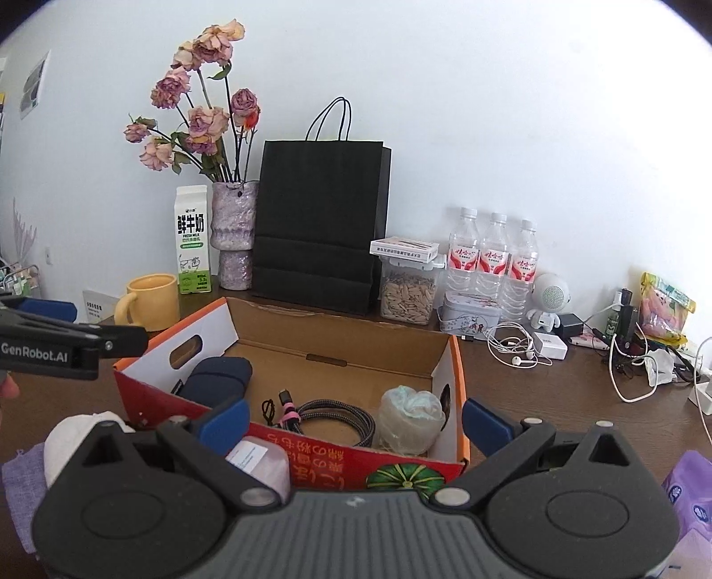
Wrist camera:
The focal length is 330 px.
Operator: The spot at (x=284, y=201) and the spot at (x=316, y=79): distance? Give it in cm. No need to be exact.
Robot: About 31 cm.
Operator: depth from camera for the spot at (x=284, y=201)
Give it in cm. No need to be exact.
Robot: Maybe 61 cm.
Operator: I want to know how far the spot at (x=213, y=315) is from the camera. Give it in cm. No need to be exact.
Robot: The depth is 43 cm.
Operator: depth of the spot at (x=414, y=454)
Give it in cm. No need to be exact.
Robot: 29 cm.
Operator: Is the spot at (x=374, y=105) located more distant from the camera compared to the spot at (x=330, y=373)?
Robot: yes
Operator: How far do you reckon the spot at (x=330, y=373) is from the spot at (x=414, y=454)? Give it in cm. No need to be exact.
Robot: About 18 cm, straight-line.
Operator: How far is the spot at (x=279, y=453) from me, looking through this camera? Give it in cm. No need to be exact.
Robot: 22 cm, roughly.
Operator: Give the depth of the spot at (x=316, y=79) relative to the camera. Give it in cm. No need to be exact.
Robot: Approximately 59 cm.
